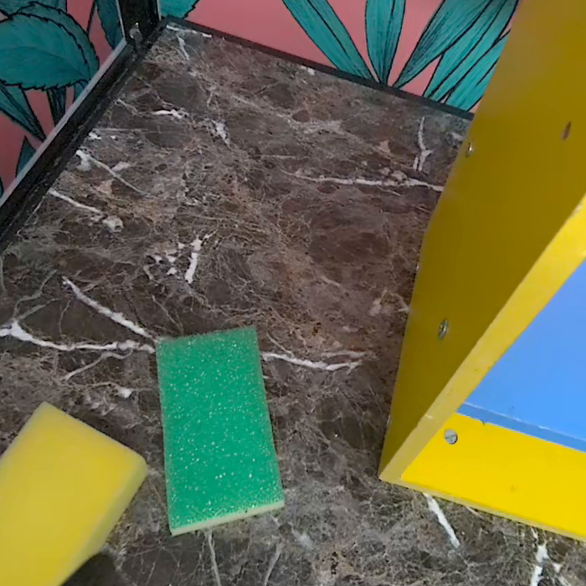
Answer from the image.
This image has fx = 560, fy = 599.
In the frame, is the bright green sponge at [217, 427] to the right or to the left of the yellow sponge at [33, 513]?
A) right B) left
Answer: A) right
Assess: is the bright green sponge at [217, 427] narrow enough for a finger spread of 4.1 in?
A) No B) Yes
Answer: B) Yes
